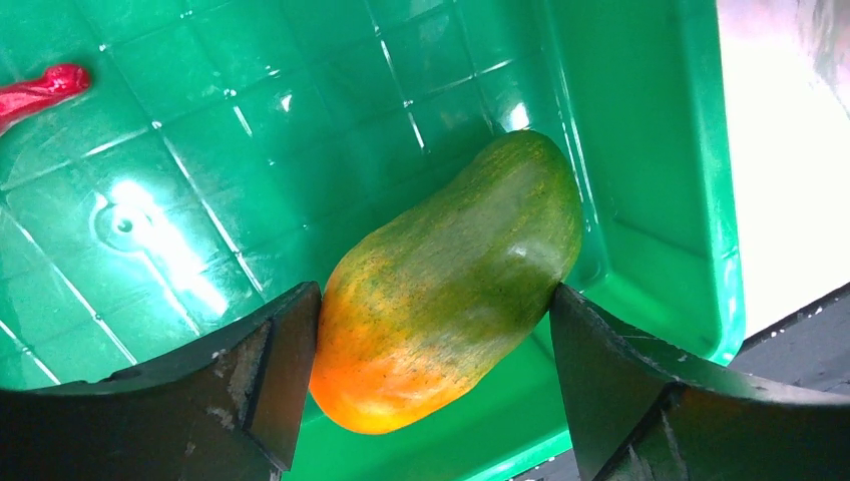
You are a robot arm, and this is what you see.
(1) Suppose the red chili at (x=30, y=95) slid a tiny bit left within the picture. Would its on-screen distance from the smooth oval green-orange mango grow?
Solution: yes
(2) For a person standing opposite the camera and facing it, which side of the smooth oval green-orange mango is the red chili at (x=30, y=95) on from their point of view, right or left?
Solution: right
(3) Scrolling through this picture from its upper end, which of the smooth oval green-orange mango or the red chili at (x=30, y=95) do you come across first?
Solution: the red chili
